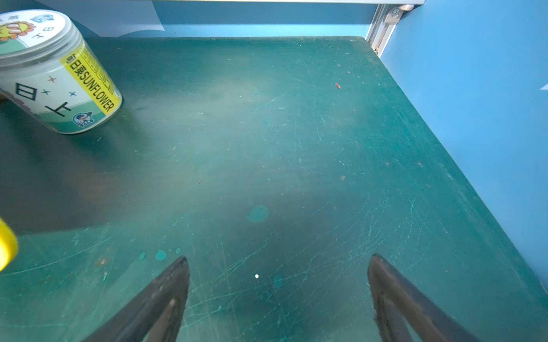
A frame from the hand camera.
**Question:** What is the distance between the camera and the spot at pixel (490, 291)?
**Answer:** 17 centimeters

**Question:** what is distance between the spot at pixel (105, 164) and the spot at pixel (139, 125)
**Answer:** 6 centimeters

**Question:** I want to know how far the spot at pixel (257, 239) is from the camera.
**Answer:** 18 centimeters

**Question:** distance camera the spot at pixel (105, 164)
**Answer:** 21 centimeters

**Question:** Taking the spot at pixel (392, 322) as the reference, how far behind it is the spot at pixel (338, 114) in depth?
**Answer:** 19 centimeters

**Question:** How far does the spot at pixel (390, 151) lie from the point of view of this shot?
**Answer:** 24 centimeters

